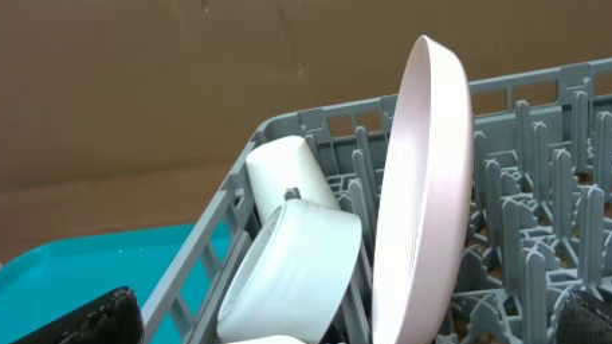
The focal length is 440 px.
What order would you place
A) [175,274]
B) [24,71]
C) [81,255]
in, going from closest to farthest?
[175,274]
[81,255]
[24,71]

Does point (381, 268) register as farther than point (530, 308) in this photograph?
Yes

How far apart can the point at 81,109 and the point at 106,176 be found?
0.394 feet

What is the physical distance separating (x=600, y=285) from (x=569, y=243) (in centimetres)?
4.4

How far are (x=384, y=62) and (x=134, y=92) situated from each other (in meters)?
0.375

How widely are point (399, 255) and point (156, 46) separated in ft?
1.588

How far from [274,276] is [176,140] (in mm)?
505

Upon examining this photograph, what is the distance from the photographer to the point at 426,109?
276mm

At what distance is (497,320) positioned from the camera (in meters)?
0.279

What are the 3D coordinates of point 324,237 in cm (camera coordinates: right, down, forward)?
(1.1, 3.8, 25.7)

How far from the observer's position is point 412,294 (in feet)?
0.583

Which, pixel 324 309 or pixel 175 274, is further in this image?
pixel 175 274

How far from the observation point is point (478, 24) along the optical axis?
0.517 meters

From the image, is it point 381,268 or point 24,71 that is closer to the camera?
point 381,268

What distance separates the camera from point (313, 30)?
0.566m

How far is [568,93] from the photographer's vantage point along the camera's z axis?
1.374 feet

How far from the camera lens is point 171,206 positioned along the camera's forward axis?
603 millimetres

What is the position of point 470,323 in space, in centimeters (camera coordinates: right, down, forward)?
(11.1, 10.1, 28.7)

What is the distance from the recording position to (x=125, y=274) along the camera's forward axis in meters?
0.478

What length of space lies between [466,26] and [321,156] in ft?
0.806

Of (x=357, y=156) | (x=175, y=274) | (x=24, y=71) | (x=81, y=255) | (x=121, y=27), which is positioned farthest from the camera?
(x=24, y=71)

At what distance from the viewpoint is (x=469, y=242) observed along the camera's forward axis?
372mm

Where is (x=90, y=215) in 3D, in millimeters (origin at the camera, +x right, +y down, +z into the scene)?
(-301, 60, 645)
